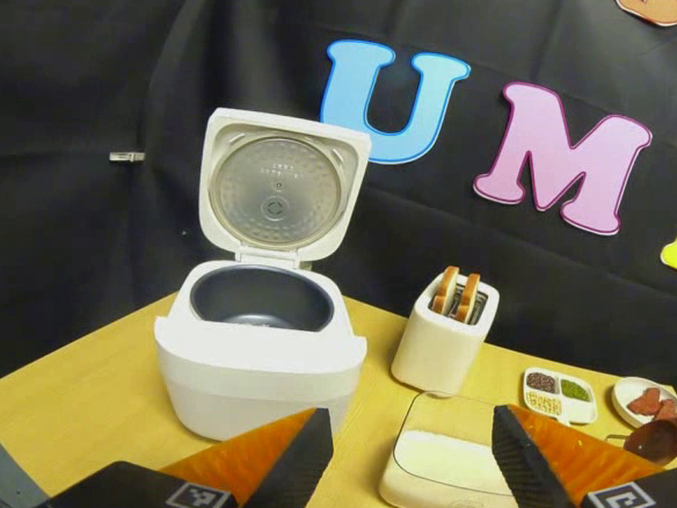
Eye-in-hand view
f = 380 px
Prompt: For the spot at pixel (375, 253) and the spot at pixel (204, 324), how much farther from the camera is the first?
Response: About 48.1 cm

Prompt: Between the spot at pixel (160, 168) and the spot at pixel (204, 324), how far is it?
Response: About 74.0 cm

Prompt: Along the viewing direction, how far away is the spot at pixel (378, 91)?
Response: About 74.0 cm

Prompt: Quick one: depth of the spot at pixel (395, 131)?
Response: About 75.6 cm

